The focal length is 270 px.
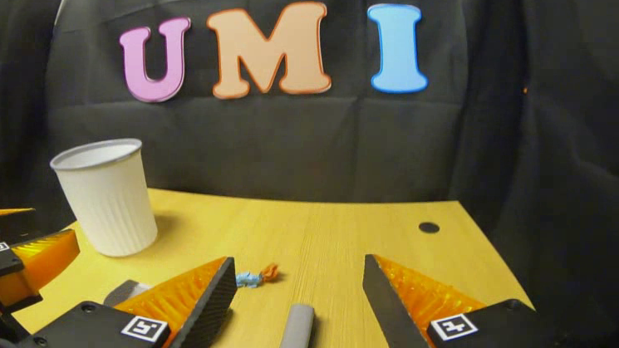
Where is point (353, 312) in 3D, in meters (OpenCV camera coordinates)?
(0.070, 0.238, 0.363)

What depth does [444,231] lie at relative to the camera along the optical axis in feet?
1.85

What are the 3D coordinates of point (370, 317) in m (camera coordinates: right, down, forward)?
(0.095, 0.243, 0.350)

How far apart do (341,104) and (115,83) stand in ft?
2.38

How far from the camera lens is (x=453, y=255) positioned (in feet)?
1.55

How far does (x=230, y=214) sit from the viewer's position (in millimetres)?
666

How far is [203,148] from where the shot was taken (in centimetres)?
73.9

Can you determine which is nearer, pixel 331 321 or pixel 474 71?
pixel 331 321

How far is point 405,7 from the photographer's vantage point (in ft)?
1.78

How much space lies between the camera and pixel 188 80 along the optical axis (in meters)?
0.67

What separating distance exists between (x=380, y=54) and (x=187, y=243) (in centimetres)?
67.7

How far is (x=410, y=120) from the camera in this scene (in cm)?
66.1

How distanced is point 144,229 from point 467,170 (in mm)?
842

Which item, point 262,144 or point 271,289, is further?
point 262,144

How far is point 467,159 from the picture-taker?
69.6 cm

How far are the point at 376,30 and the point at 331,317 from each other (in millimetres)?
697

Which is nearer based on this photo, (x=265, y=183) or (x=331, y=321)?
(x=331, y=321)

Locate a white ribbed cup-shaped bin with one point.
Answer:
(105, 196)
